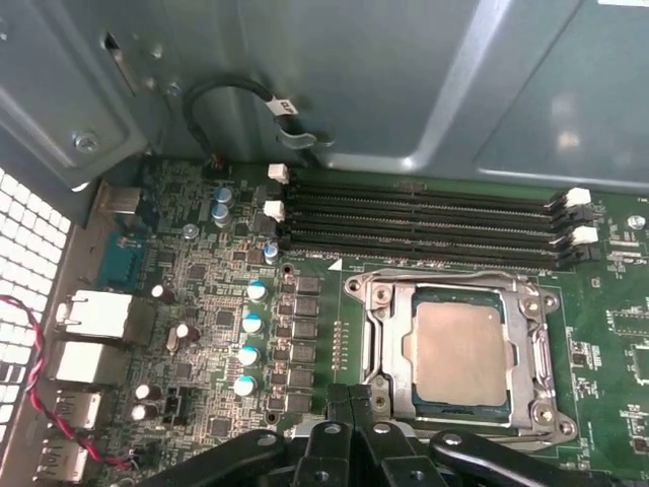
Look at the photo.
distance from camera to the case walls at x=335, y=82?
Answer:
Along the camera's viewing axis, the case walls at x=335, y=82 is 164 millimetres out.
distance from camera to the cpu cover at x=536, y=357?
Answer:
Along the camera's viewing axis, the cpu cover at x=536, y=357 is 177 millimetres out.
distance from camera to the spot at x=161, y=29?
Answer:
Along the camera's viewing axis, the spot at x=161, y=29 is 140 millimetres out.
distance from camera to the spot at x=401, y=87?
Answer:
Along the camera's viewing axis, the spot at x=401, y=87 is 163 millimetres out.
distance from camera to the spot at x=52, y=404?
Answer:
Along the camera's viewing axis, the spot at x=52, y=404 is 152 millimetres out.
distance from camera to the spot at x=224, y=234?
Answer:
Along the camera's viewing axis, the spot at x=224, y=234 is 197 millimetres out.
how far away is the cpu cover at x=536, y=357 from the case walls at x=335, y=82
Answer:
Between the case walls at x=335, y=82 and the cpu cover at x=536, y=357, the distance is 147 millimetres.
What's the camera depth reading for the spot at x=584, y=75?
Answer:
Seen from the camera, the spot at x=584, y=75 lies at a depth of 146 millimetres.
